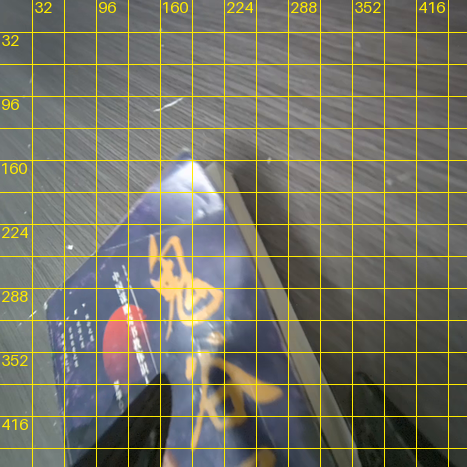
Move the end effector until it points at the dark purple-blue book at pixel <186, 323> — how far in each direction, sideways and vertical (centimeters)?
3.1 left, 0.5 up
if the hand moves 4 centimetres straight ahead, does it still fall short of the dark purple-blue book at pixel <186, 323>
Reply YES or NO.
NO
